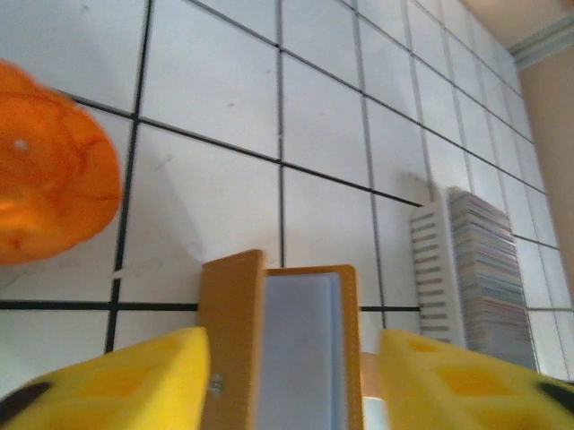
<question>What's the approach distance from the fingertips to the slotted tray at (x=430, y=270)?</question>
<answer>187 mm</answer>
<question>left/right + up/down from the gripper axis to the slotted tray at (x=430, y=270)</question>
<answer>124 mm to the right, 106 mm down</answer>
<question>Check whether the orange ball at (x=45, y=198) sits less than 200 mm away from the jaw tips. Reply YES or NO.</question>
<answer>YES</answer>
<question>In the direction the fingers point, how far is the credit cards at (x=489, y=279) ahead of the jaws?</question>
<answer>164 mm</answer>
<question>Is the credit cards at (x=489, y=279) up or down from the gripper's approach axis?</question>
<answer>down</answer>
